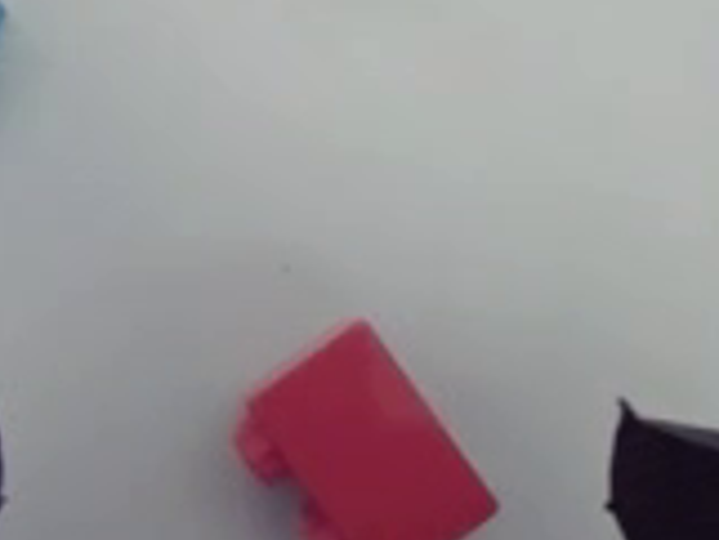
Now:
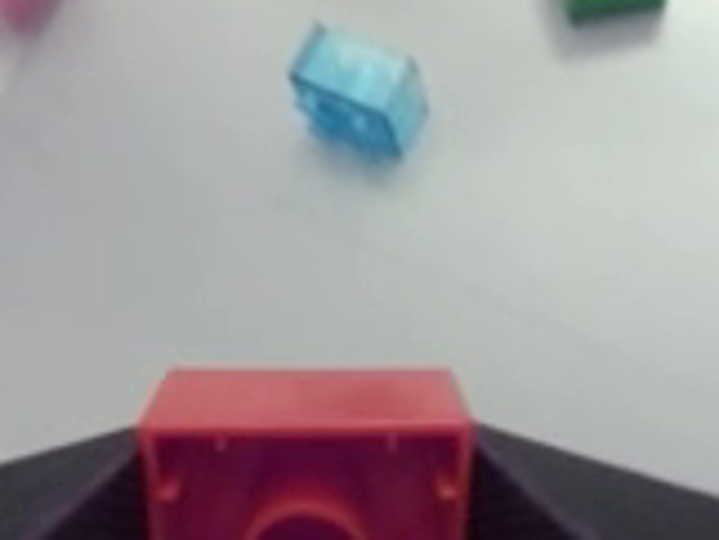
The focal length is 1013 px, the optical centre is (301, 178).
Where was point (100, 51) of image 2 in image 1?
out of view
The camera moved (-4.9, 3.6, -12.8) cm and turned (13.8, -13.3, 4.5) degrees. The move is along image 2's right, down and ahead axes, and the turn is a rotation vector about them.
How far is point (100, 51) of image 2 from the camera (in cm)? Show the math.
Match in image 1: out of view, so can't triangulate
Estimated depth: about 33.6 cm
